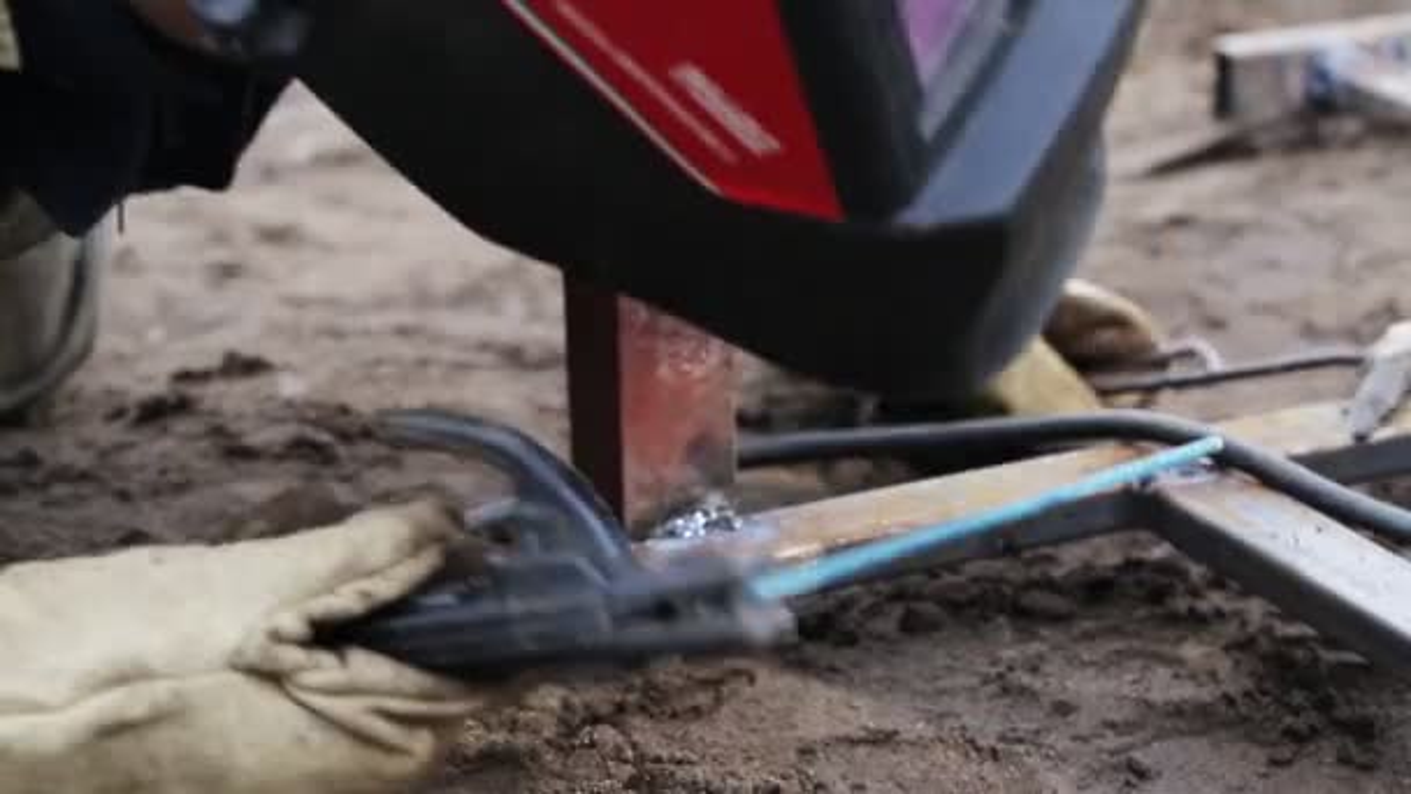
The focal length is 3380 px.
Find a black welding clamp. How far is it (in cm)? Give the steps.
Location: (555, 579)
Endpoints: (333, 630), (792, 630)
Span in pixels = 792 - 333 = 459 px
Real span ~ 18.0 cm
Distance from the camera = focal length * real span / span in pixels = 3380 * 18.0 / 459 = 132.5 cm
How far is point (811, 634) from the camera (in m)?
1.637
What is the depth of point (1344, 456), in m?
1.676
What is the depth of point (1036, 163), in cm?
126.0
